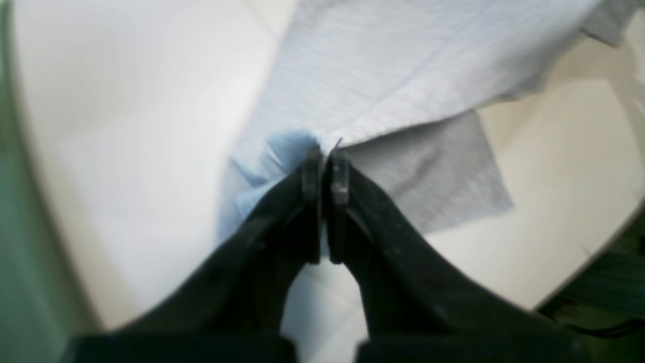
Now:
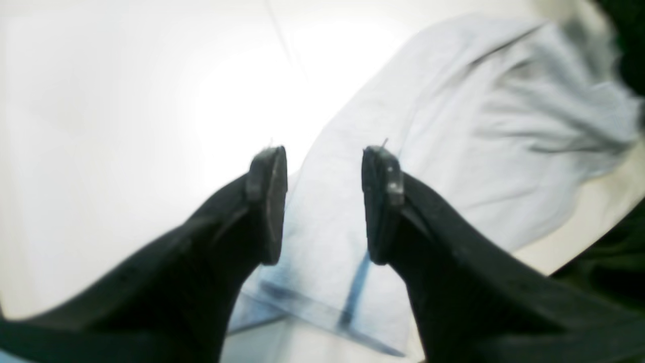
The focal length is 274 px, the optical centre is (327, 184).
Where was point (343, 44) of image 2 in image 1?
[360, 67]
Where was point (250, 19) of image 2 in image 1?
[269, 76]
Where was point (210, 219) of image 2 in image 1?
on the gripper
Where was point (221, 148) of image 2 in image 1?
hidden
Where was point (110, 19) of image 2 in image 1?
[162, 121]
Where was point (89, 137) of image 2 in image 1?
[180, 225]
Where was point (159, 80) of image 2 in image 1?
[214, 161]
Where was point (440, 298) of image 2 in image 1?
on the gripper
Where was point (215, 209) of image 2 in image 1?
on the gripper
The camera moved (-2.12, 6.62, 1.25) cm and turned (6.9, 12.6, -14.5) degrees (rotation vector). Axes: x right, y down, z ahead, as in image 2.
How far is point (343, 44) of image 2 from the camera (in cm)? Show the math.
In image 1: (360, 67)
Lens distortion: small
With the camera's turn undone = (360, 67) rotated by (-6.9, -12.6, 14.5) degrees = (323, 109)
Parallax in y = 109 - 44 = 65 px
Pixels from centre = 109 - 184 = -75 px
Depth = (focal length * move down - pixels from centre * move ahead) / parallax = (274 * 6.62 - (-75) * 1.25) / 65 = (1813.88 - (-93.75)) / 65 = 1907.63 / 65 = 29.3 cm
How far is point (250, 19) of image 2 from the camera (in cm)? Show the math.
In image 1: (269, 76)
Lens distortion: small
With the camera's turn undone = (269, 76) rotated by (-6.9, -12.6, 14.5) degrees = (233, 88)
Parallax in y = 88 - 19 = 69 px
Pixels from centre = 88 - 184 = -96 px
Depth = (focal length * move down - pixels from centre * move ahead) / parallax = (274 * 6.62 - (-96) * 1.25) / 69 = (1813.88 - (-120)) / 69 = 1933.88 / 69 = 28.0 cm
